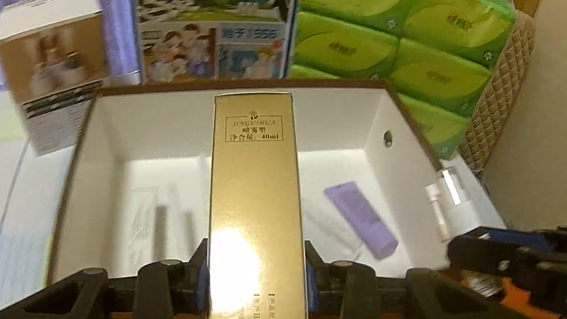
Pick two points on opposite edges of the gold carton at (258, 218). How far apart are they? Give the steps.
Physical size: about 3.2 cm
Edges: (210, 218), (300, 218)
Size in the image = 300 - 210 = 90 px
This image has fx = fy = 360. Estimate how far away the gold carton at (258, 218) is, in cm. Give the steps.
Depth = focal length * physical size / size in the image = 360 * 3.2 / 90 = 12.8 cm
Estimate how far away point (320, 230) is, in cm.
39.2
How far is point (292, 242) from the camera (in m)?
0.121
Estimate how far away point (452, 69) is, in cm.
39.1
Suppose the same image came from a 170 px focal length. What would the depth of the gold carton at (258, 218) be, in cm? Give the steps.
Depth = focal length * physical size / size in the image = 170 * 3.2 / 90 = 6.0 cm
